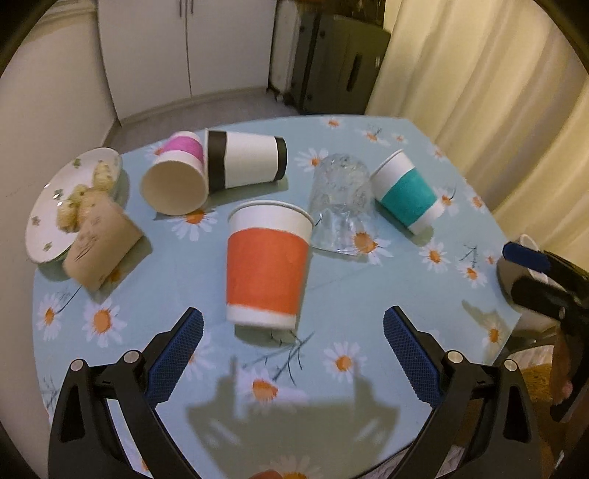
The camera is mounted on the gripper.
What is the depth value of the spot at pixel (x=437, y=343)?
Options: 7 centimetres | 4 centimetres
7 centimetres
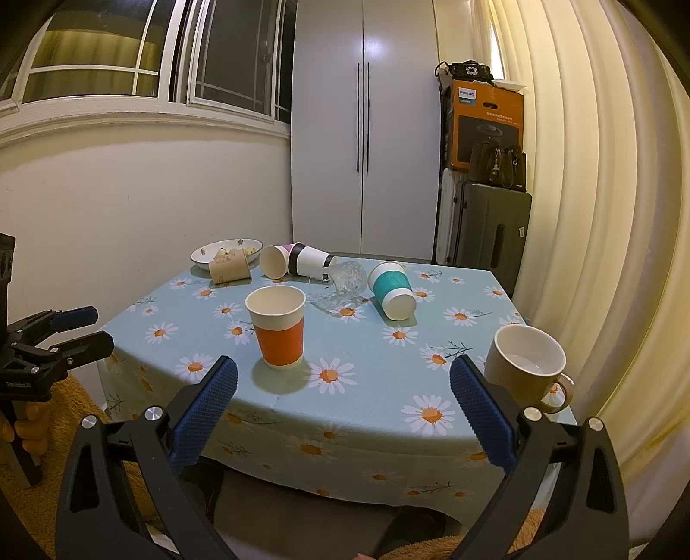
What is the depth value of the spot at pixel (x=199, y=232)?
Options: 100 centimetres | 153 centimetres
100 centimetres
